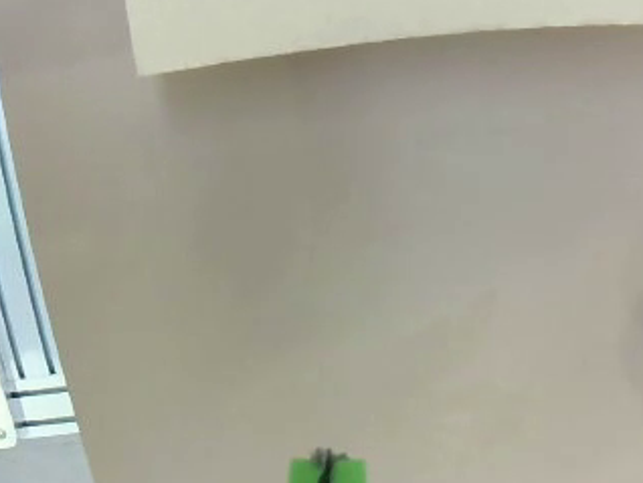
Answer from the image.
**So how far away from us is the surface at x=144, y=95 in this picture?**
approximately 409 millimetres

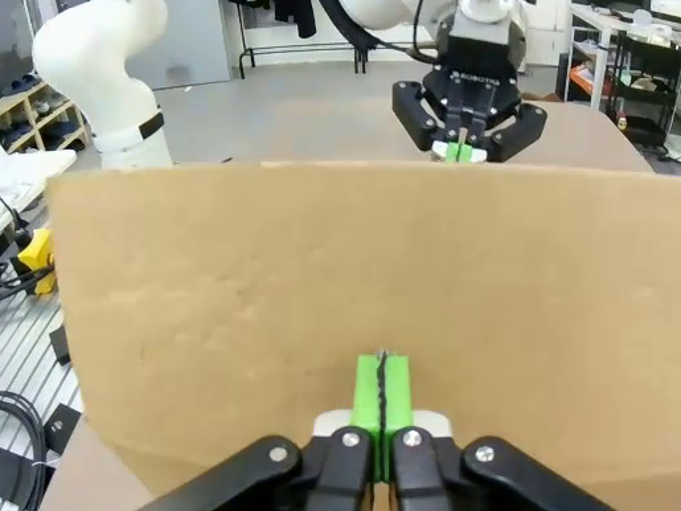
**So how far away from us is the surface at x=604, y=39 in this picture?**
approximately 2242 millimetres

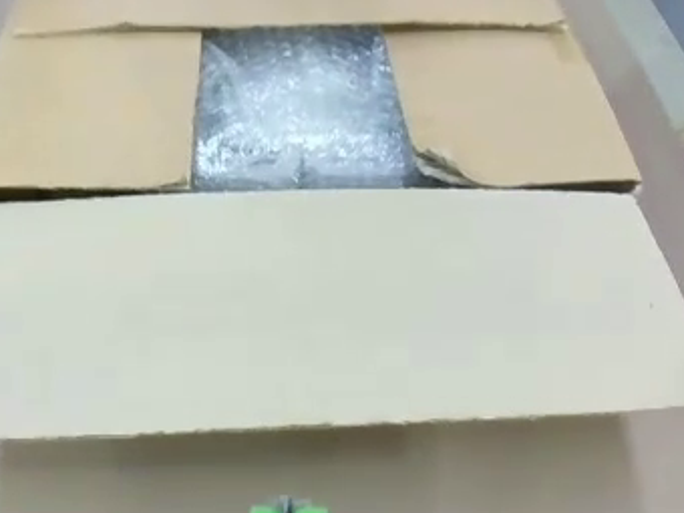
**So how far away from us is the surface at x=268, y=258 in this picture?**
approximately 310 millimetres

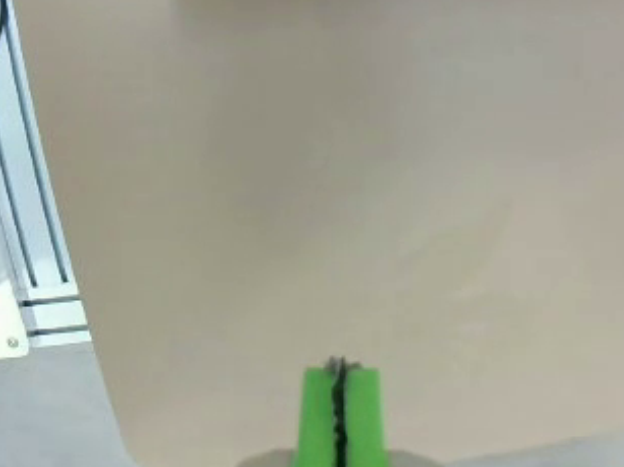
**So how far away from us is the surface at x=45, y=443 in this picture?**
approximately 1559 millimetres

